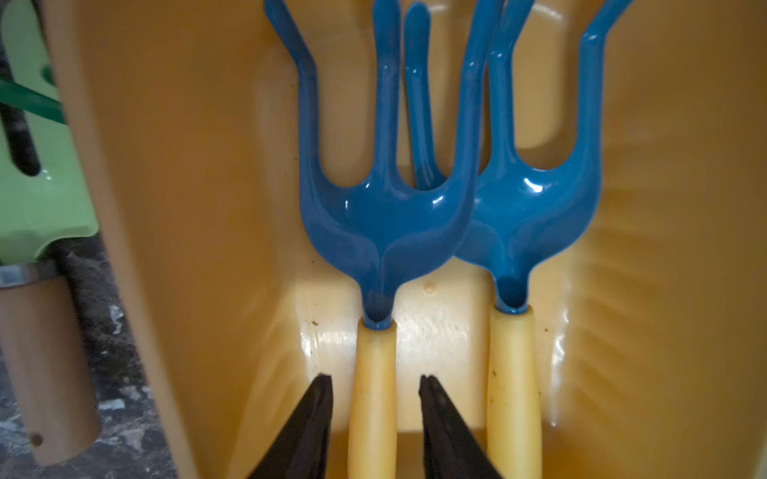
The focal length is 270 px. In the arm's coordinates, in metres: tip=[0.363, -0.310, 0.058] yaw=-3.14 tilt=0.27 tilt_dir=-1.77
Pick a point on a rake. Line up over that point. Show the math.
Rake: pixel (386, 224)
Spot straight below the gripper: (374, 357)
Gap right in the image ~ 0.005 m
Gap up in the image ~ 0.051 m
Image right, in the arm's axes = (cos(yaw), sin(yaw)) = (cos(-3.14), sin(-3.14)) = (-1.000, -0.002)
Image up, in the arm's axes = (-sin(yaw), cos(yaw)) = (0.002, -1.000)
Move = gap right * image right + gap up * image up = 0.005 * (-1.000, -0.002) + 0.051 * (0.002, -1.000) = (-0.005, -0.051) m
New position = tip + move = (0.363, -0.310) + (-0.005, -0.051) = (0.358, -0.361) m
Length of the move = sqrt((-0.005)**2 + (-0.051)**2) = 0.051 m
Lined up to begin with (within 0.02 m)? 0.051 >= 0.02, so no
